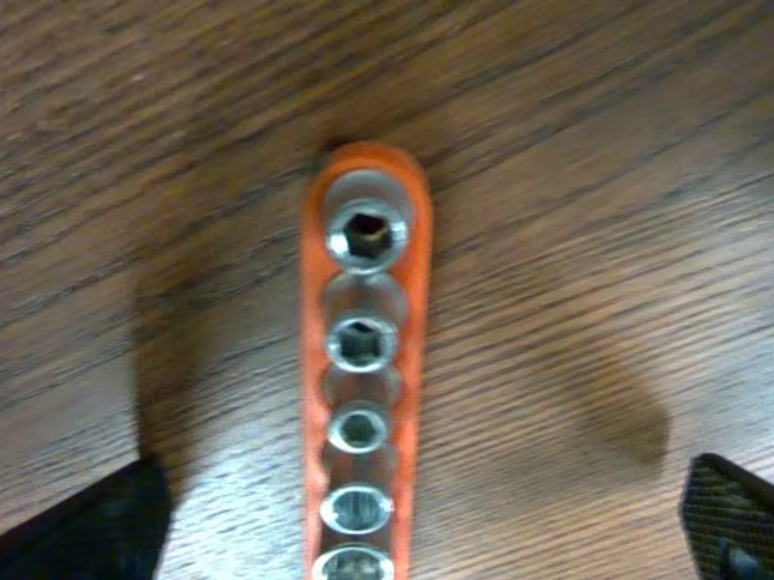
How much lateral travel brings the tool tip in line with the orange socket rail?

Left 7 mm

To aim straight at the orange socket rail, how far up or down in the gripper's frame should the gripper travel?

Up 57 mm

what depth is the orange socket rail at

67 mm

